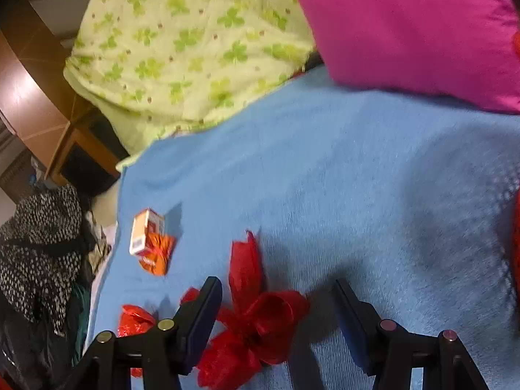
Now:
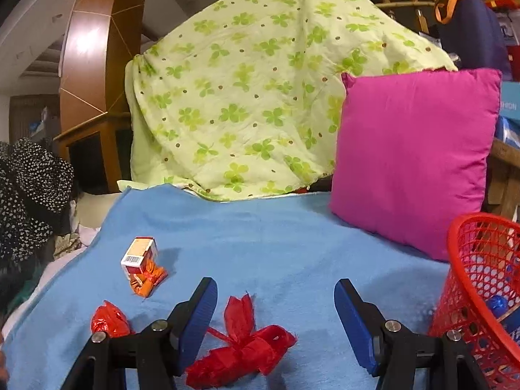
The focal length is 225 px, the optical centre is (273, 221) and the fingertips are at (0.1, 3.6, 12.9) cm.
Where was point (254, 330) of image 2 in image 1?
[265, 286]
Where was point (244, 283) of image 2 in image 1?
[248, 214]
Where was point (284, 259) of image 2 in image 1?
[290, 161]
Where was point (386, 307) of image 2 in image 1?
[447, 195]
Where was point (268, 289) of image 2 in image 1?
[277, 212]
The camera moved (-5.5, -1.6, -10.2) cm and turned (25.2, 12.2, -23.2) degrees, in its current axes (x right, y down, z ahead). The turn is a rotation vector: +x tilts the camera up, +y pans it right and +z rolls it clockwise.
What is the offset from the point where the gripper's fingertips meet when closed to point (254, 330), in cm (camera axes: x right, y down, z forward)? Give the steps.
In image 1: (265, 286)
Lens distortion: small
Without the rotation = (265, 286) rotated by (-25.2, -12.2, 23.2) degrees = (149, 399)
Shift in x = 149 - 254 = -105 px
Pixels from centre = 149 - 273 = -124 px
Depth = (focal length * move right - pixels from centre * move ahead) / shift = (225 * (-5.5) - (-124) * (-10.2)) / (-105) = (-1237.5 - 1264.8) / (-105) = -2502.3 / (-105) = 23.8 cm
Right of the camera ~ -2.2 cm
Down from the camera ~ 12.6 cm
Offset = (right, down, depth) - fingertips = (-2.2, 12.6, 23.8) - (0.1, 3.6, 12.9) = (-2.3, 9.0, 10.9) cm
Between the fingers? no
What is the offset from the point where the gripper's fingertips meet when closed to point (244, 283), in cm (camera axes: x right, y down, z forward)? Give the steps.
In image 1: (248, 214)
Lens distortion: small
Without the rotation = (248, 214) rotated by (-25.2, -12.2, 23.2) degrees = (178, 296)
Shift in x = 178 - 244 = -66 px
Pixels from centre = 178 - 273 = -95 px
Depth = (focal length * move right - pixels from centre * move ahead) / shift = (225 * (-5.5) - (-95) * (-10.2)) / (-66) = (-1237.5 - 969) / (-66) = -2206.5 / (-66) = 33.4 cm
Right of the camera ~ -4.5 cm
Down from the camera ~ 9.4 cm
Offset = (right, down, depth) - fingertips = (-4.5, 9.4, 33.4) - (0.1, 3.6, 12.9) = (-4.6, 5.8, 20.5) cm
Between the fingers? no
